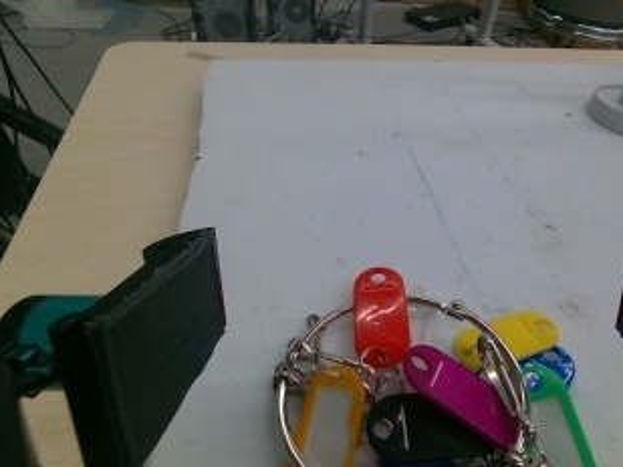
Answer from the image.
Along the camera's viewing axis, the magenta tag seen at (440, 379) is 6.0 inches out.
Based on the photo, the length of the magenta tag seen at (440, 379) is estimated at 1.7 inches.
